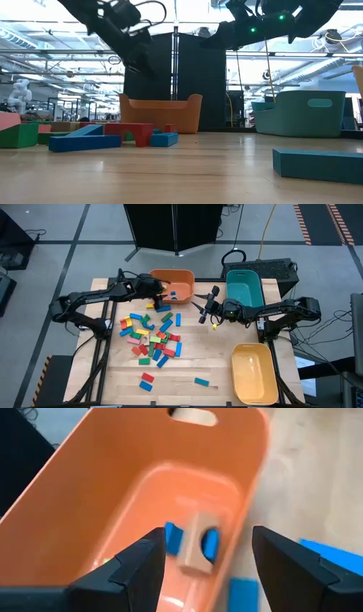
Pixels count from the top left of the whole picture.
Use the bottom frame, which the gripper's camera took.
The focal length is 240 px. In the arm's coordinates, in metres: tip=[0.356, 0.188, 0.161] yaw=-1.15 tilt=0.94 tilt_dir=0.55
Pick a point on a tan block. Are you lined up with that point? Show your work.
Tan block: pixel (198, 551)
Going straight down, the gripper lands at: (227, 601)
Error right in the image ≈ -0.024 m
Error up in the image ≈ 0.044 m
Image right, in the arm's axes = (cos(yaw), sin(yaw)) = (cos(-1.15), sin(-1.15)) = (0.408, -0.913)
Image up, in the arm's axes = (-sin(yaw), cos(yaw)) = (0.913, 0.408)
Move = error right × image right + error up × image up = -0.024 × (0.408, -0.913) + 0.044 × (0.913, 0.408) = (0.030, 0.040) m
Target = tip + move = (0.356, 0.188) + (0.030, 0.040) = (0.386, 0.228) m
Distance to move = √(0.030² + 0.040²) = 0.050 m
Lined up (within 0.02 m)? 0.050 ≥ 0.02, so no
